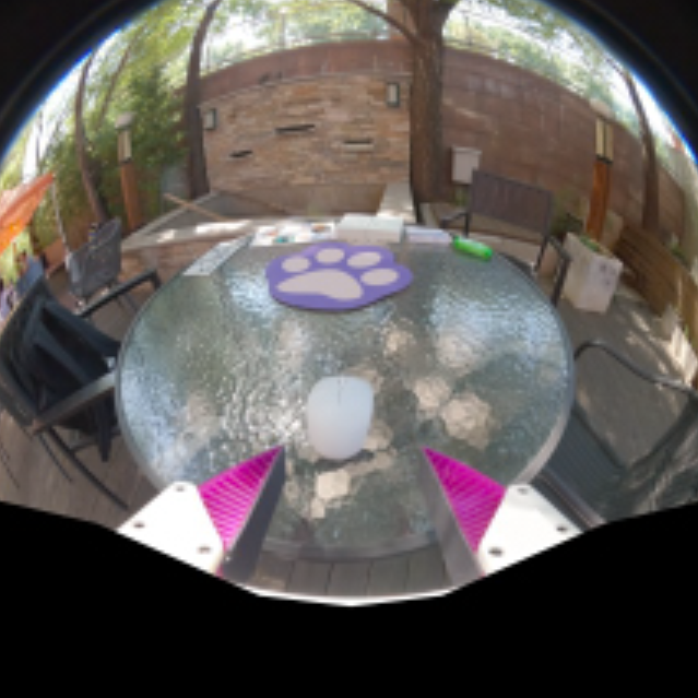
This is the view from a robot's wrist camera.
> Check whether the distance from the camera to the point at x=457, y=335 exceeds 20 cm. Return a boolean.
true
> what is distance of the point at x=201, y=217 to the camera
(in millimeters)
2783 mm
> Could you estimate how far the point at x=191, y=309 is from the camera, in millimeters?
445 mm
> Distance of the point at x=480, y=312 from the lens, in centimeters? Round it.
41 cm
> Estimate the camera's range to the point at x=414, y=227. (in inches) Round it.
26 in
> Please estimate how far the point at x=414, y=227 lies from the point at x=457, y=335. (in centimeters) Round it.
40 cm
